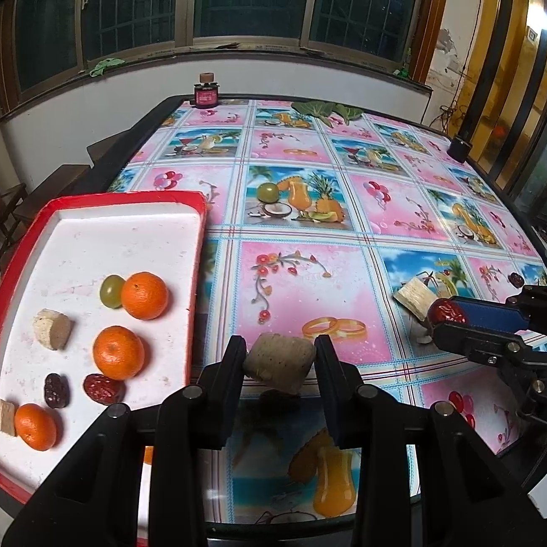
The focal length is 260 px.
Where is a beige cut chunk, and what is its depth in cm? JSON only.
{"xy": [279, 364], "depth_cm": 10.4}
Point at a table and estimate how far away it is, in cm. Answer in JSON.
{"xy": [376, 219], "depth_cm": 30.1}
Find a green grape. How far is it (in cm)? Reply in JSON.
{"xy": [112, 290], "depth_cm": 17.0}
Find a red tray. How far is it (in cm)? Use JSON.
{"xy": [81, 202], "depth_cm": 22.3}
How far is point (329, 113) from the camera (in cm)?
53.3
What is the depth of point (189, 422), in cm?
6.5
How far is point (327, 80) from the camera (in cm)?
106.4
